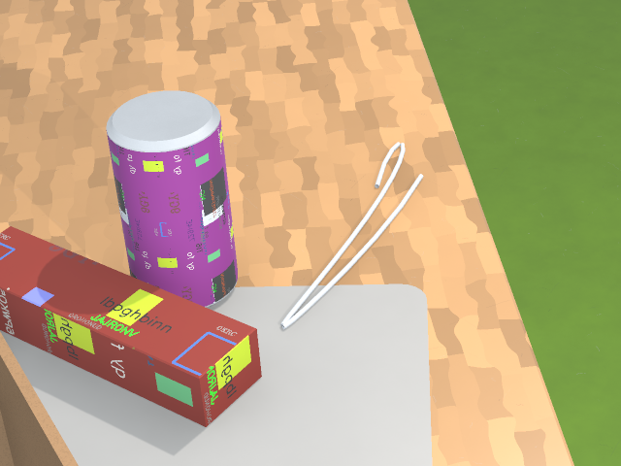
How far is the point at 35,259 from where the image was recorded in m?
0.85

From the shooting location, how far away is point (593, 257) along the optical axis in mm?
1888

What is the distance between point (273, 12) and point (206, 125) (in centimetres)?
41.5

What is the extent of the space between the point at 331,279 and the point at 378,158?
0.471 feet

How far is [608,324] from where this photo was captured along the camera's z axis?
69.65 inches

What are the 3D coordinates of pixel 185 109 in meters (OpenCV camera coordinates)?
(-0.072, -0.072, 0.812)

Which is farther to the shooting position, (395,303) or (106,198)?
(106,198)

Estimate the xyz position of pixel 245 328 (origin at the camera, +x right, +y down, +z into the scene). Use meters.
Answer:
(-0.036, 0.053, 0.779)

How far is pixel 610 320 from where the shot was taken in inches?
69.89

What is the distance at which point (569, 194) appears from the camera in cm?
201.6

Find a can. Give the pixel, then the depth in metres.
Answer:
(175,194), 0.801 metres

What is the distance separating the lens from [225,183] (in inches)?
32.59

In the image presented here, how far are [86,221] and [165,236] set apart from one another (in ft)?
0.47

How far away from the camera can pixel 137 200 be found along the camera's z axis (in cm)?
80.8

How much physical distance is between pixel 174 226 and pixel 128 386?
0.314 ft

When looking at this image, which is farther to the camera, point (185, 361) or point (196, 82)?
point (196, 82)

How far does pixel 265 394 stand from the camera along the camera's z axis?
0.79 meters

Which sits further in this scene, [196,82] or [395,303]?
[196,82]
